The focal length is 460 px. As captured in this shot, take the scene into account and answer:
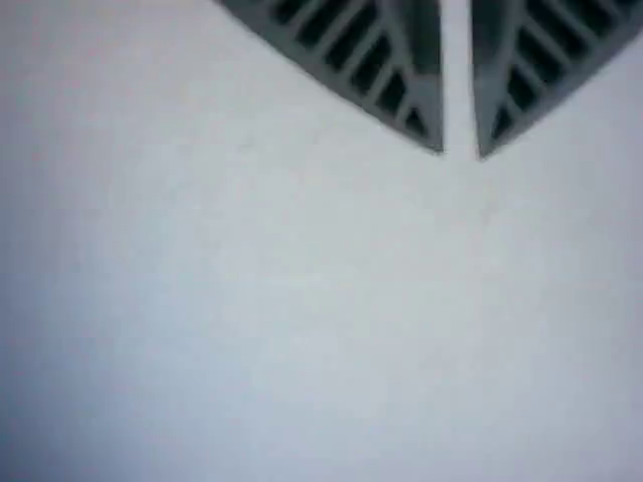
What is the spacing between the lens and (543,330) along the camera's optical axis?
0.294 meters

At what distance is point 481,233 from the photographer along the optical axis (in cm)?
30.0

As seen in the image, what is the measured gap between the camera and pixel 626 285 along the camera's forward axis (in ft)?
0.970

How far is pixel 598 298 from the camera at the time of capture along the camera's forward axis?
29.5cm

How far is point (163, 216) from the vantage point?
30.4 centimetres

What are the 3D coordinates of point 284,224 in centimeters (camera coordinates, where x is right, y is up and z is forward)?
(-1.7, 0.7, 30.2)

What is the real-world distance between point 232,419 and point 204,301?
7.6 cm

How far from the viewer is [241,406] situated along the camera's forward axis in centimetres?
29.1

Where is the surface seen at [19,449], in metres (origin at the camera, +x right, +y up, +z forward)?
(-0.184, -0.135, 0.287)

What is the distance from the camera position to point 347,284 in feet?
0.978

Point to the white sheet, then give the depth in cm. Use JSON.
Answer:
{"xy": [302, 321], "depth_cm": 29.6}

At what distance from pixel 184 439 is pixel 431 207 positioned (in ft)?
0.713

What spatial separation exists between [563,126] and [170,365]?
301 millimetres

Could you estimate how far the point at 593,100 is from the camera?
0.306 meters

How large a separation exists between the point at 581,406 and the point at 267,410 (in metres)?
0.198
